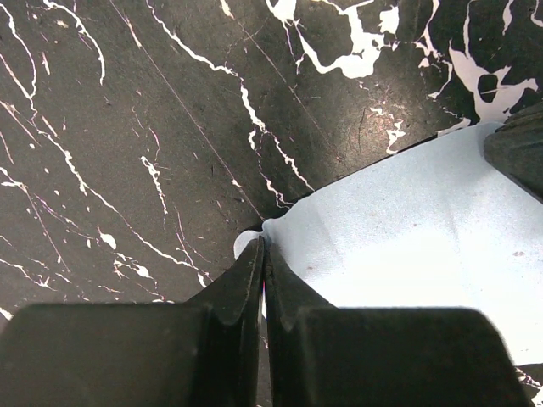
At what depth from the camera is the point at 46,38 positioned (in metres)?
0.118

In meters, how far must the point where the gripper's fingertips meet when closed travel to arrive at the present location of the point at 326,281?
0.035

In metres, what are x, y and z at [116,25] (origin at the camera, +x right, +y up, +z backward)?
(-0.052, 0.063, -0.114)

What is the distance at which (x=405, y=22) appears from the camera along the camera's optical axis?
10.7 centimetres

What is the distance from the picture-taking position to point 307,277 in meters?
0.156

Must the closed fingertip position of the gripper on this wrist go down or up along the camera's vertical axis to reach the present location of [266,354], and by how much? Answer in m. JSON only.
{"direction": "down", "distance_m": 0.064}

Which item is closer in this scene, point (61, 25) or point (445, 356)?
point (445, 356)

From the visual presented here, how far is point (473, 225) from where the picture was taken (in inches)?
5.37

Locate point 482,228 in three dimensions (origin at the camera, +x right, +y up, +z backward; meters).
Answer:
(0.090, -0.010, -0.137)

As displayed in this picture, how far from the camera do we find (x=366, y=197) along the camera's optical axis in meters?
0.135

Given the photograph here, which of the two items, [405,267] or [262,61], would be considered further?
[405,267]

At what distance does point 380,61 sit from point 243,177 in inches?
2.59

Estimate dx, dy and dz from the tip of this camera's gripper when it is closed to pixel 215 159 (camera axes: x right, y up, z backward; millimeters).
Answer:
(-18, 37, 15)

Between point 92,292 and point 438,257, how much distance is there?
6.70 inches

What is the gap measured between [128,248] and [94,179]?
3.7 cm

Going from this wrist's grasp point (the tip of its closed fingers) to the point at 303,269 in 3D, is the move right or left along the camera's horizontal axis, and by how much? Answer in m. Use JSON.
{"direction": "right", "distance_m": 0.019}

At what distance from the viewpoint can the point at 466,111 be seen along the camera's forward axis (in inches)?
4.63

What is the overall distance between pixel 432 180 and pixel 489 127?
26 millimetres

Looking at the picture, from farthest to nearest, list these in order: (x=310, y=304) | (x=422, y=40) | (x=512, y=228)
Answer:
(x=512, y=228) > (x=422, y=40) > (x=310, y=304)

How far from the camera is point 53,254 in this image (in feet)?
0.539

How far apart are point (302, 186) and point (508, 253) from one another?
93 millimetres

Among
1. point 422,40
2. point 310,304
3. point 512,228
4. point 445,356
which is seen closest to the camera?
point 445,356

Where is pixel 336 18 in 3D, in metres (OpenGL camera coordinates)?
(0.023, 0.061, -0.108)

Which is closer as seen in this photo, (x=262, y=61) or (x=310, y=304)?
(x=310, y=304)

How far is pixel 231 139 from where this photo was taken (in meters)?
0.130

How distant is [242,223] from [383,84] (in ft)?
0.257

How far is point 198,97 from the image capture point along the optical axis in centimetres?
12.3
